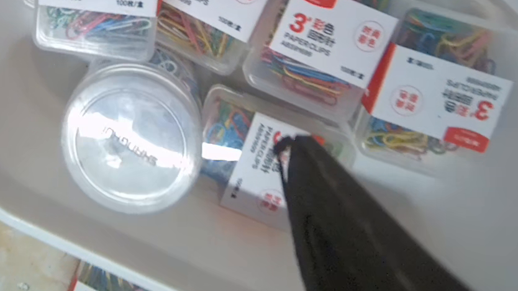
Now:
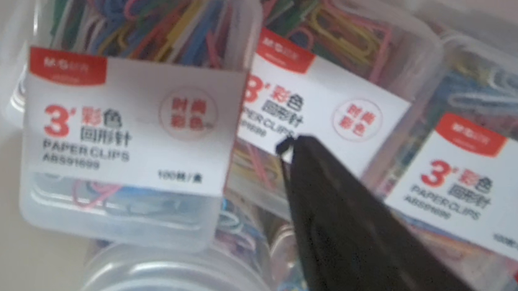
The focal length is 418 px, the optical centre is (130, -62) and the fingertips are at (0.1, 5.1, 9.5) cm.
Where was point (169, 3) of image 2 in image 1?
out of view
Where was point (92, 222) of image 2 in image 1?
[79, 45]
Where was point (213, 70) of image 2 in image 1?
out of view
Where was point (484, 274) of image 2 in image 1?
[345, 105]
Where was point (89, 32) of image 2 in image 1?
out of view
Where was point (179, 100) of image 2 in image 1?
out of view
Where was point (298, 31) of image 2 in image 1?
out of view
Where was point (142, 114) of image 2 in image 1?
out of view
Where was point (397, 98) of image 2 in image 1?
out of view
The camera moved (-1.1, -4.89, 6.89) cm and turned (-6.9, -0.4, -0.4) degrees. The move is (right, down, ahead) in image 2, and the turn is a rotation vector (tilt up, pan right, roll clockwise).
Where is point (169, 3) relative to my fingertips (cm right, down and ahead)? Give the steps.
In image 1: out of view, so can't triangulate
Estimated depth ≈ 9.5 cm
Right of the camera = (x - centre x) × depth / focal length = (169 - 130) × 9.5 / 418 = 0.9 cm
Down from the camera = (y - centre y) × depth / focal length = (3 - (-62)) × 9.5 / 418 = 1.5 cm
Offset = (right, down, depth) - fingertips = (0.9, 1.5, 9.5) - (0.1, 5.1, 9.5) = (0.8, -3.6, 0.0) cm
If I closed now, would that point be between the fingertips? no
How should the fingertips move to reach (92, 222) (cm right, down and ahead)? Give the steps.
In image 1: (79, 45)
Lens distortion: small
With the camera's turn undone = (79, 45) rotated by (6.9, 0.4, 0.4) degrees = (83, -8)
Disparity in y = -8 - 222 = -230 px
Pixels from centre = -8 - (-62) = 54 px
Depth = (focal length × move down - pixels from centre × move ahead) / disparity = (418 × (-4.89) - 54 × 6.89) / (-230) = (-2044.02 - 372.06) / (-230) = -2416.08 / (-230) = 10.5 cm
Right of the camera ≈ -1.0 cm
Down from the camera ≈ 6.7 cm
Offset = (right, down, depth) - fingertips = (-1.0, 6.7, 10.5) - (0.1, 5.1, 9.5) = (-1.1, 1.6, 1.0) cm
If I closed now, would that point be between the fingertips? no
